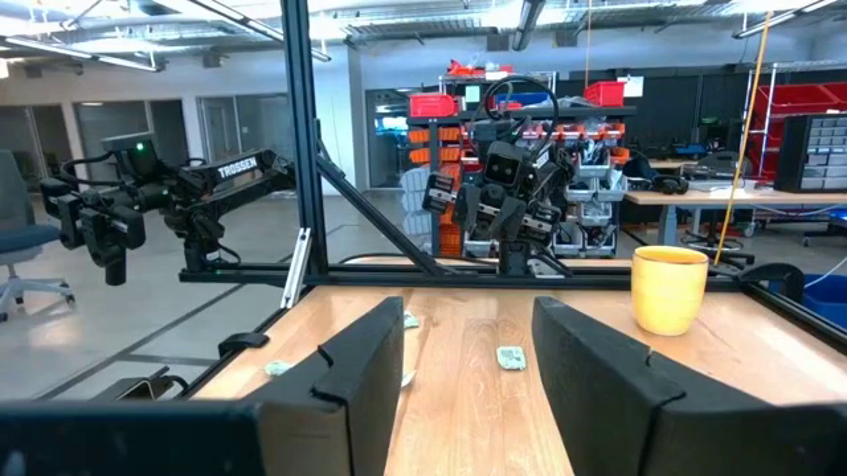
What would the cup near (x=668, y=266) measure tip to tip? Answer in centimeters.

Approximately 11.8 cm.

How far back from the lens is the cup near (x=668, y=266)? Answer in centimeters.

Somewhere near 52.3 cm.

